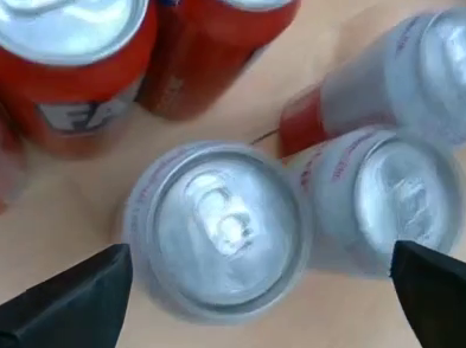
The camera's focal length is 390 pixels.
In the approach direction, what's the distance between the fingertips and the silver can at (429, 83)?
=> 6.7 centimetres
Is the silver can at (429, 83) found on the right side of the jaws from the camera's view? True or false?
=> True
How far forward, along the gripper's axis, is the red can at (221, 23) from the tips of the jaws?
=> 5.1 centimetres
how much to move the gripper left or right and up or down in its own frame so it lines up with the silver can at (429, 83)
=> Right 7.3 centimetres, up 4.6 centimetres
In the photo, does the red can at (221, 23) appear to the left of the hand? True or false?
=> True
